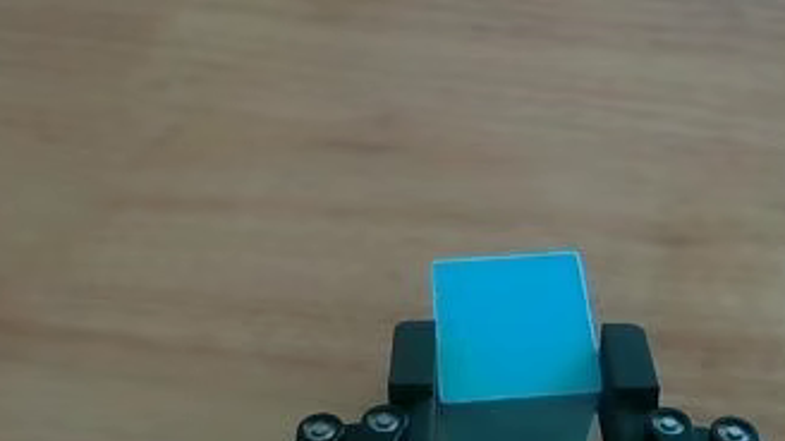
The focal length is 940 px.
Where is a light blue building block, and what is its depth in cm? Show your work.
Location: (515, 370)
Endpoints: (435, 361), (595, 350)
Apparent size = √((595 - 435)² + (361 - 350)²) = 160 px
Physical size ≈ 3.0 cm
Distance = focal length · physical size / apparent size = 940 · 3.0 / 160 = 17.6 cm
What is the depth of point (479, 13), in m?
0.279
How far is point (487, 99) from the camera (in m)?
0.257
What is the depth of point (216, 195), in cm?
23.7
